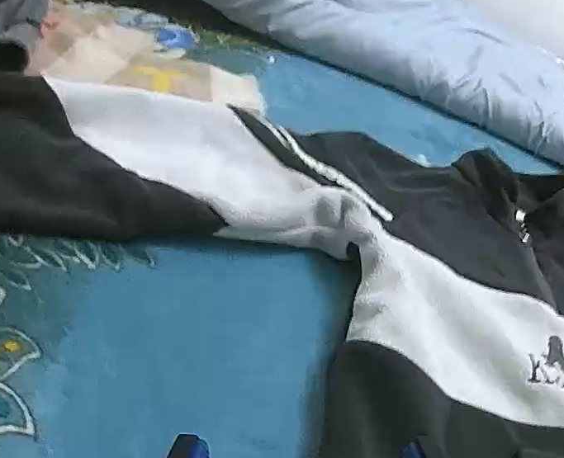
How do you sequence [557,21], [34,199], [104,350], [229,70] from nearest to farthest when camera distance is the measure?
[104,350], [34,199], [229,70], [557,21]

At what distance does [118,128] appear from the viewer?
14.06 inches

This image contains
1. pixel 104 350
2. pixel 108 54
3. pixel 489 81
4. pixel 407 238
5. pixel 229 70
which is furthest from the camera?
pixel 489 81

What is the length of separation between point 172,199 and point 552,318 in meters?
0.290

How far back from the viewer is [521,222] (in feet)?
1.518

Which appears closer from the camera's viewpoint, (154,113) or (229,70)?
(154,113)

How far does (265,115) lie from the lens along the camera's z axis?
0.479 metres

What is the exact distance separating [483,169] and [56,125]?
0.381 metres

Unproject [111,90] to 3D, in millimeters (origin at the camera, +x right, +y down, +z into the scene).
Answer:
(-128, -108, 362)

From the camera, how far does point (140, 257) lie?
0.942 ft

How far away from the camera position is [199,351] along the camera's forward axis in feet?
0.819

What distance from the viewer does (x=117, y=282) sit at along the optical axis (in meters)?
0.267

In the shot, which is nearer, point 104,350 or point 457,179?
point 104,350

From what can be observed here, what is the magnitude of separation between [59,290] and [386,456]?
0.186 m

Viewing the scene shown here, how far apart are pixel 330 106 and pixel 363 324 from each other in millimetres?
328

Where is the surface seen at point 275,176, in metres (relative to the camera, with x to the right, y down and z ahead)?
(-0.005, -0.039, 0.377)

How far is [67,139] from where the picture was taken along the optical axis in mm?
330

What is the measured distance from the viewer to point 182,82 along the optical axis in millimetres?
460

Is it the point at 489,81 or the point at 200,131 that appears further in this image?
the point at 489,81

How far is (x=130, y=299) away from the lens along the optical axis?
26.1cm

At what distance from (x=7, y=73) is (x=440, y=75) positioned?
519 mm

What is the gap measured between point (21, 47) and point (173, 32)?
275 millimetres

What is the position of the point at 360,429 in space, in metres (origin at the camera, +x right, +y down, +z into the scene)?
(0.037, 0.094, 0.225)
